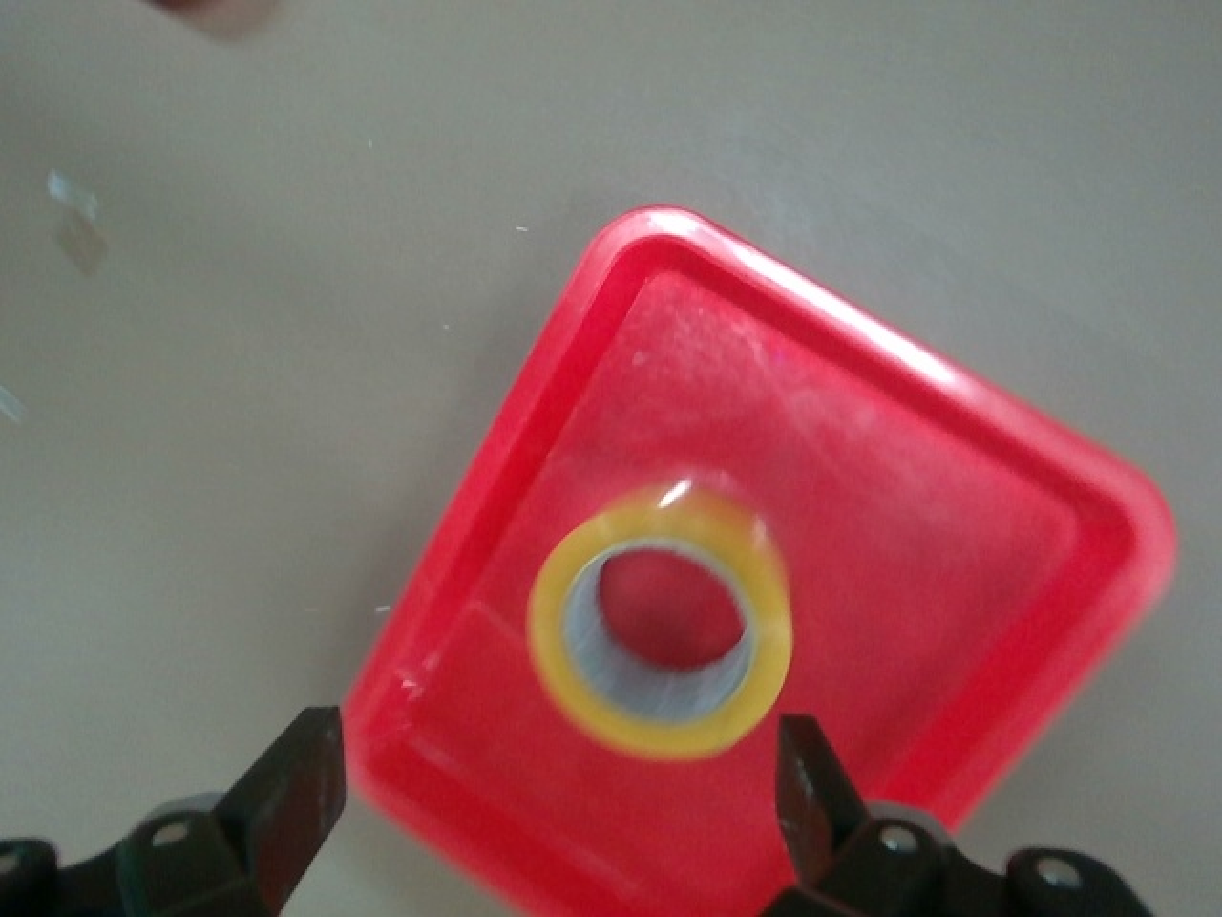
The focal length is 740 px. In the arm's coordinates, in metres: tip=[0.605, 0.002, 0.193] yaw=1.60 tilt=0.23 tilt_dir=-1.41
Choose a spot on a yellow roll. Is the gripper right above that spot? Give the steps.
Yellow roll: pixel (718, 702)
Spot straight below the gripper: (670, 545)
Error right in the image ~ 0.022 m
Error up in the image ~ -0.069 m
Image right, in the arm's axes = (cos(yaw), sin(yaw)) = (cos(1.60), sin(1.60)) = (-0.029, 1.000)
Image up, in the arm's axes = (-sin(yaw), cos(yaw)) = (-1.000, -0.029)
Move = error right * image right + error up * image up = 0.022 * (-0.029, 1.000) + (-0.069) * (-1.000, -0.029) = (0.068, 0.024) m
New position = tip + move = (0.605, 0.002) + (0.068, 0.024) = (0.673, 0.026) m
Length of the move = sqrt(0.068**2 + 0.024**2) = 0.072 m
Lined up (within 0.02 m)? 0.072 >= 0.02, so no
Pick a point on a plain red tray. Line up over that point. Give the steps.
Plain red tray: pixel (974, 553)
Spot straight below the gripper: (670, 545)
Error right in the image ~ 0.130 m
Error up in the image ~ -0.005 m
Image right, in the arm's axes = (cos(yaw), sin(yaw)) = (cos(1.60), sin(1.60)) = (-0.029, 1.000)
Image up, in the arm's axes = (-sin(yaw), cos(yaw)) = (-1.000, -0.029)
Move = error right * image right + error up * image up = 0.130 * (-0.029, 1.000) + (-0.005) * (-1.000, -0.029) = (0.001, 0.130) m
New position = tip + move = (0.605, 0.002) + (0.001, 0.130) = (0.606, 0.132) m
Length of the move = sqrt(0.001**2 + 0.130**2) = 0.130 m
Already lined up (within 0.02 m)? 0.130 >= 0.02, so no
